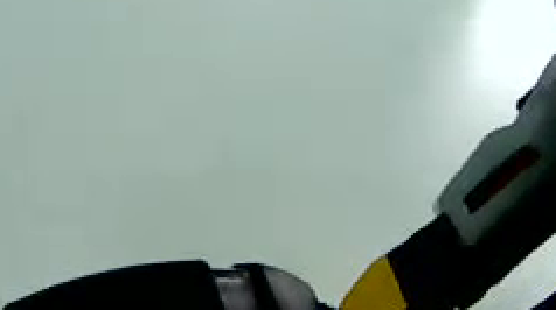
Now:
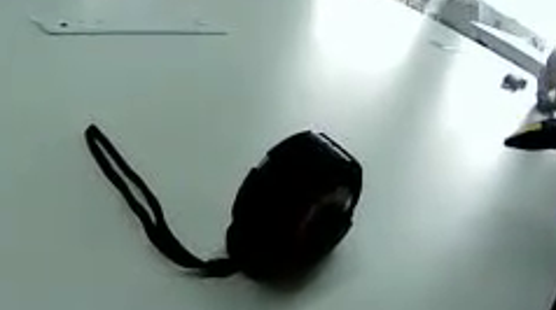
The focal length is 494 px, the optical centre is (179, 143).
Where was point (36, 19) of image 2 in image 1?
out of view
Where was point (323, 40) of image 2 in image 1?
[473, 16]
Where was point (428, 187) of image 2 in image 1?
out of view
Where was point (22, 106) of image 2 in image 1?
out of view
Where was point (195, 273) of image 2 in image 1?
out of view
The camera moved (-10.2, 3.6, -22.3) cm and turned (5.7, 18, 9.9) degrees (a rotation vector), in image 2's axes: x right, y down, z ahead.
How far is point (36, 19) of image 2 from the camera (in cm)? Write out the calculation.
In image 1: out of view, so can't triangulate
Estimated depth: about 59.8 cm
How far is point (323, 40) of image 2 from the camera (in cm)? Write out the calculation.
In image 1: (473, 16)
Lens distortion: too large to triangulate
Estimated depth: about 89.3 cm
